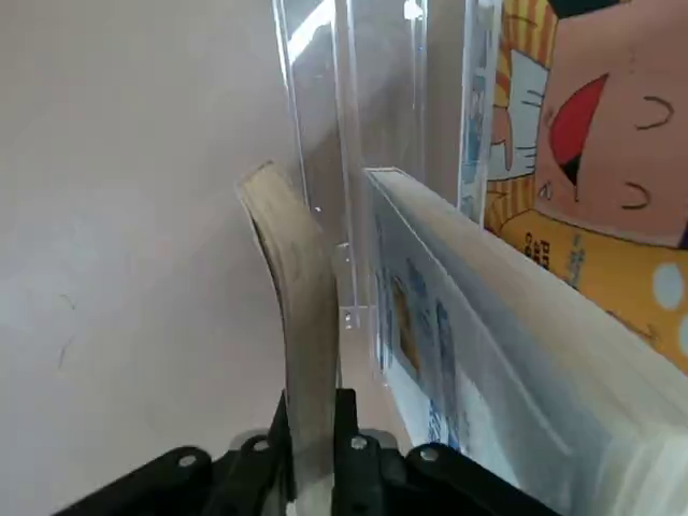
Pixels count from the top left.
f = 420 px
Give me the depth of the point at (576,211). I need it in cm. Approximately 13.1 centimeters.
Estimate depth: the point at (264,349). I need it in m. 0.469 meters or so.
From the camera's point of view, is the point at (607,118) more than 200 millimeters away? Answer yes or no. no
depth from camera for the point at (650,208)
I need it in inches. 4.1 inches from the camera.
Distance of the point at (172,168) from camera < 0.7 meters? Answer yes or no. yes
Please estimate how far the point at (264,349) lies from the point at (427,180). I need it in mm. Around 256 millimeters.
